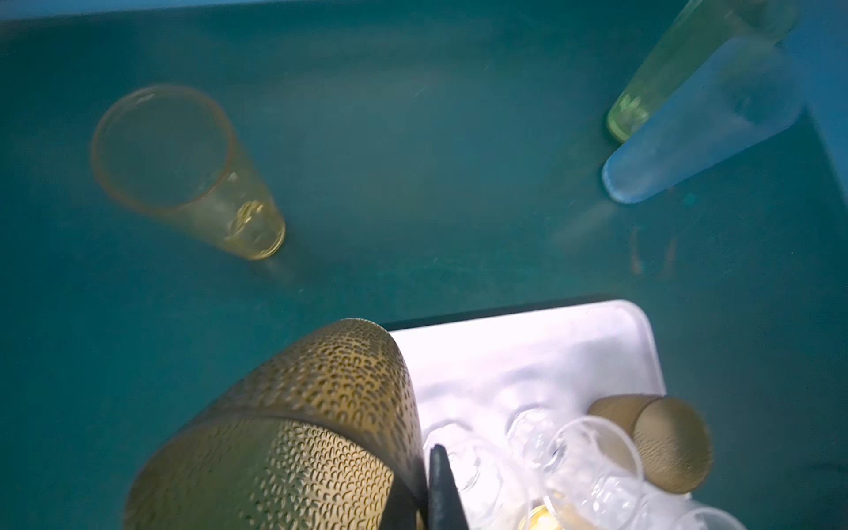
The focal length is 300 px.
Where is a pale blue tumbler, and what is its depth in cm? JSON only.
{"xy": [737, 102], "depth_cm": 24.1}
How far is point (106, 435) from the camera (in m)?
0.277
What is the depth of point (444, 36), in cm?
38.5
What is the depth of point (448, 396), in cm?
31.1
